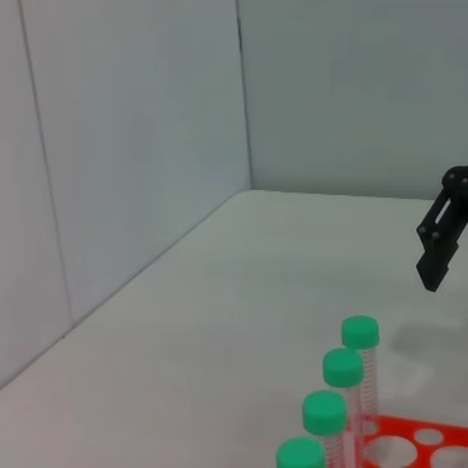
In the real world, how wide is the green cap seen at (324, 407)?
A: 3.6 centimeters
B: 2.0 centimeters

B

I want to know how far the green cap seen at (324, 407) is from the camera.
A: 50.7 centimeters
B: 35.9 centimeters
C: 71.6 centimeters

B

